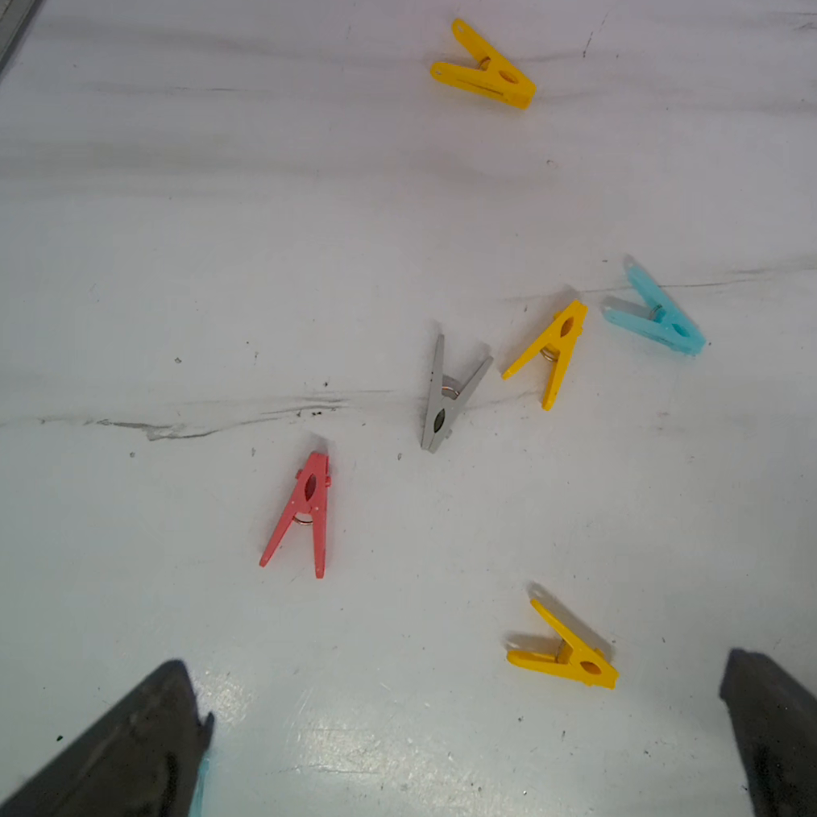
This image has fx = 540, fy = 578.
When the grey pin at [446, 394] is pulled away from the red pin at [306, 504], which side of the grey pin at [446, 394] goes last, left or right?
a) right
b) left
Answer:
b
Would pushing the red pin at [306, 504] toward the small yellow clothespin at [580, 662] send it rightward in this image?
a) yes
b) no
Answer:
a
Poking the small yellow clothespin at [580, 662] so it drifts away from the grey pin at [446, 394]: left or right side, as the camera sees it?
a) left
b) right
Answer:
a
